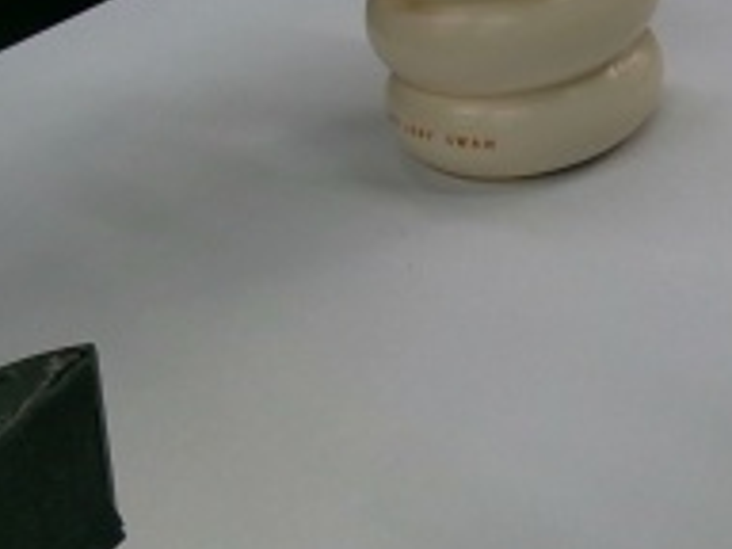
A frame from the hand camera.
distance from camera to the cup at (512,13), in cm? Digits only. 26
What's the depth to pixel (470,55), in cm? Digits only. 26
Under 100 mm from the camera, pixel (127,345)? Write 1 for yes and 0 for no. 0
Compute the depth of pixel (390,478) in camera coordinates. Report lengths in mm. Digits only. 200
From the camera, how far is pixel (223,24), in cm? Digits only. 50
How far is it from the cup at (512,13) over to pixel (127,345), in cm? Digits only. 16
